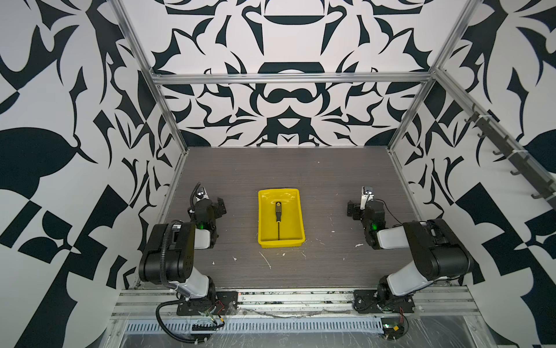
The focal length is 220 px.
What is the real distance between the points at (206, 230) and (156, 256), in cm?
23.4
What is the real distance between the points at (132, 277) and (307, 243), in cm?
69.8
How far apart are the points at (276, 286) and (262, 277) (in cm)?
5.9
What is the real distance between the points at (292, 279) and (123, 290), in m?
0.612
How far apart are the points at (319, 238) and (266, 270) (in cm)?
24.5
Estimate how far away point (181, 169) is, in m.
1.193
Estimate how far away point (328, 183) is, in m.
1.078
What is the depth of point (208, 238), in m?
0.687
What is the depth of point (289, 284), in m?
0.800
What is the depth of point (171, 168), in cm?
117.5
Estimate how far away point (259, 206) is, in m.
0.916
